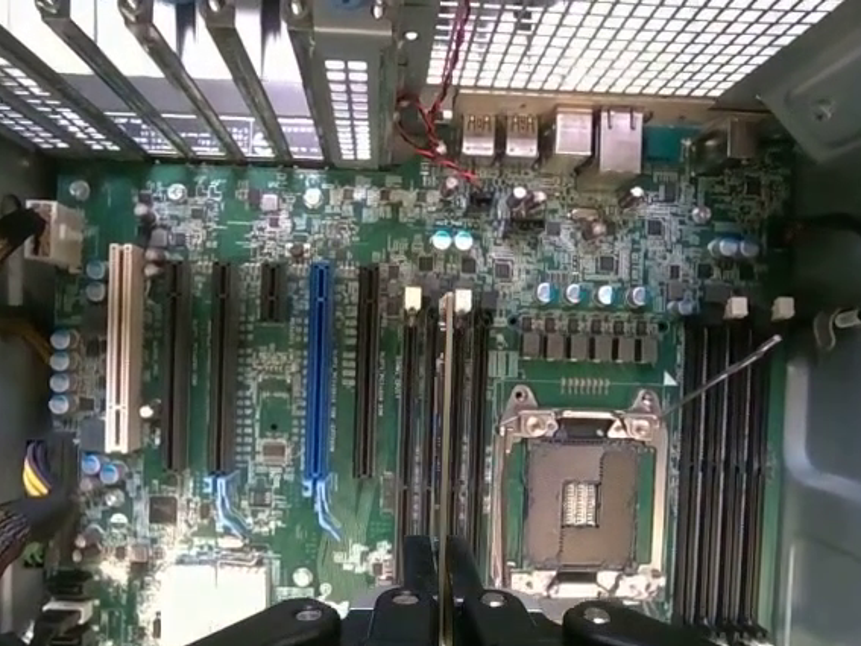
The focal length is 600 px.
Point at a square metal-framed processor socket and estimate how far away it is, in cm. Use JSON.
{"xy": [586, 494], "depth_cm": 26.3}
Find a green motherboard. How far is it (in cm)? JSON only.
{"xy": [271, 455], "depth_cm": 26.1}
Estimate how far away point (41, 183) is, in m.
0.252
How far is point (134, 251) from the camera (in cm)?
24.4
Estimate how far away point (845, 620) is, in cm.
23.0
